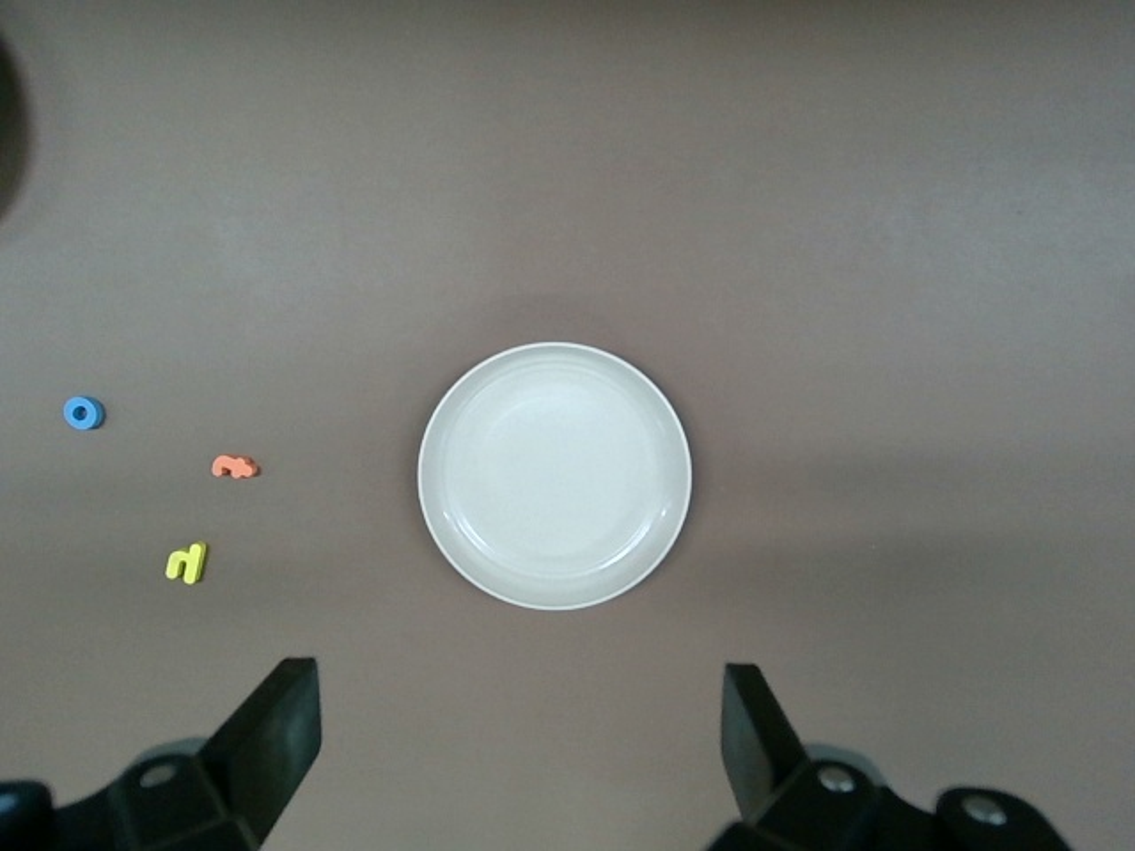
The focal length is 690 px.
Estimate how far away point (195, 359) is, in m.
0.52
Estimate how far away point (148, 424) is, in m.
0.52
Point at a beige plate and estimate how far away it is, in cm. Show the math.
Position in the image: (554, 476)
Opposite edges: (417, 476), (692, 476)
Span in the image = 692 - 417 = 275 px
True span ≈ 20.0 cm
Distance from the camera = focal length · true span / span in the image = 690 · 20.0 / 275 = 50.2 cm
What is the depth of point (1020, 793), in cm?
54.9
